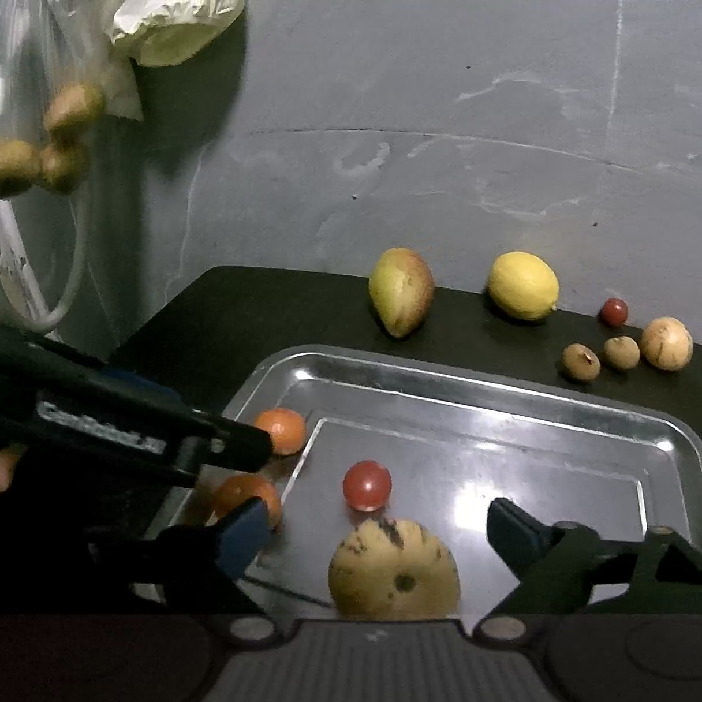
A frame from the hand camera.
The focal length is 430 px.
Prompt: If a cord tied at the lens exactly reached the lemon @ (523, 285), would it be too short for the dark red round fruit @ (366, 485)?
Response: no

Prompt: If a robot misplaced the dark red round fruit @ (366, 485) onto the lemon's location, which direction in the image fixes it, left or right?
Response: left

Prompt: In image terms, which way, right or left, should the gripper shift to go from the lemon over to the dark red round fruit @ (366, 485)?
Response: left

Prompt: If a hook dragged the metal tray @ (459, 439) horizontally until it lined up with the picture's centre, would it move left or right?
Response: left

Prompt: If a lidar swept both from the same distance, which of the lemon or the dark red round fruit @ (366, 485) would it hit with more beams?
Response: the lemon

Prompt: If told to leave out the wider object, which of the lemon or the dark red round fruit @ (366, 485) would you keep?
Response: the dark red round fruit

